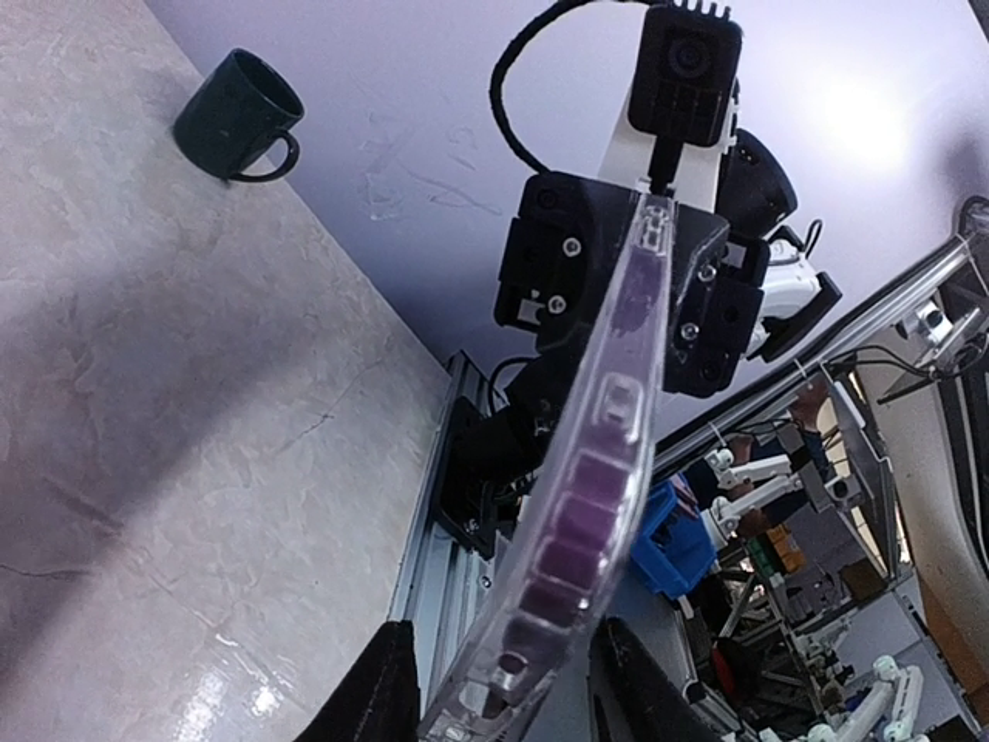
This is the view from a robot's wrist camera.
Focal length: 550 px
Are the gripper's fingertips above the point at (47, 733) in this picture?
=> Yes.
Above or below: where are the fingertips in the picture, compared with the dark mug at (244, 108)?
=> Below.
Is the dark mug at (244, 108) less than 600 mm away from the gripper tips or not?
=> Yes.
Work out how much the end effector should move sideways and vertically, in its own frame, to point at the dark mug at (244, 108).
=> 198 mm to the left, 113 mm up.
